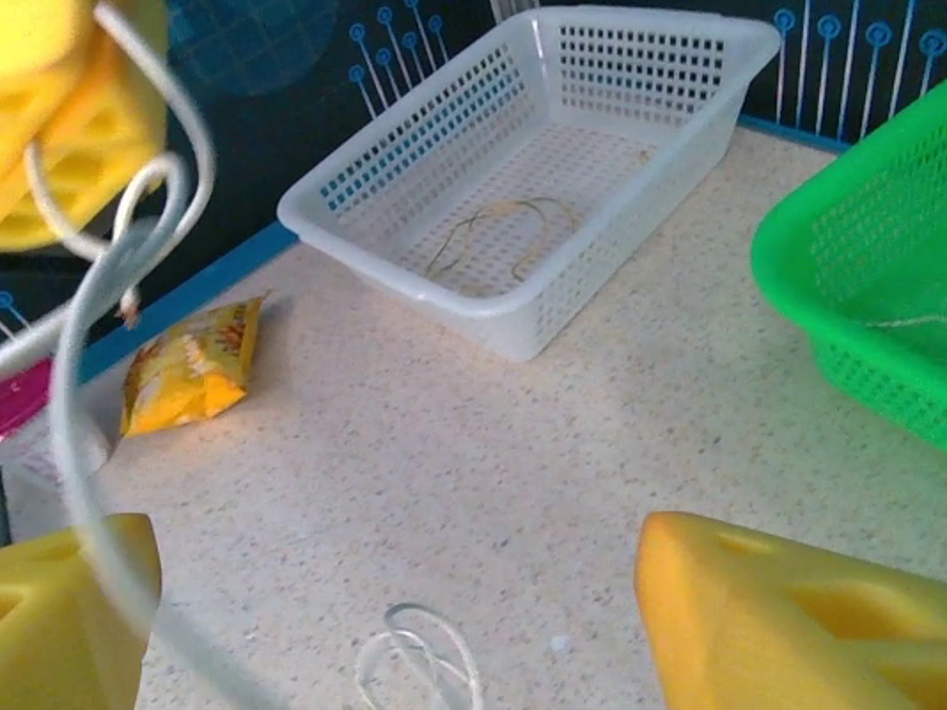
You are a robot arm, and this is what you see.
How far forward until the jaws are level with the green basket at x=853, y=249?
32.4 centimeters
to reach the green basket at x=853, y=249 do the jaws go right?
yes
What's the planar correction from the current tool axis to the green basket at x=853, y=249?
right: 28.5 centimeters; down: 9.2 centimeters
